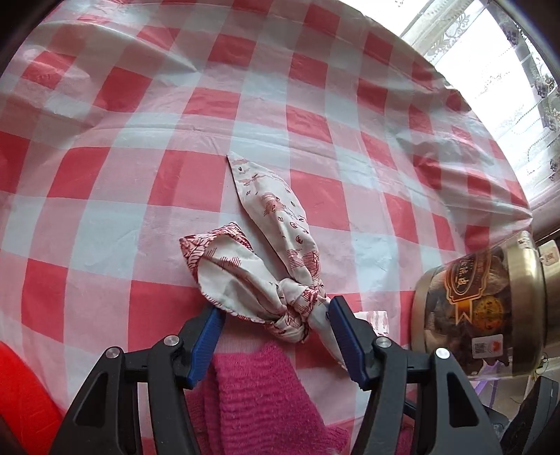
camera-to-red-and-white checked cover near (x=147, y=147) distance = 151 millimetres.
the folded pink knitted glove near (x=259, y=396) / the red-and-white checked cover near (x=147, y=147) distance = 202 millimetres.
the spot at pixel (x=258, y=413) / the spot at pixel (x=275, y=288) distance = 73 millimetres.
the spot at pixel (x=450, y=203) camera range = 274 millimetres.
